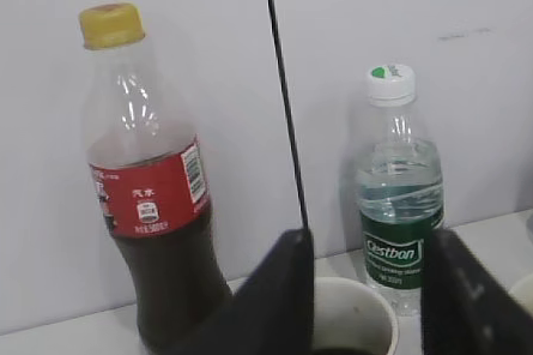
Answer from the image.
What's the left-right, up-down, front-back correction to get the jaws on the white cup @ (355,318)?
Left 0.3 centimetres, down 14.7 centimetres and forward 16.4 centimetres
Can you tell how far the bottle @ (141,145) is from the camera?
Approximately 32.9 centimetres
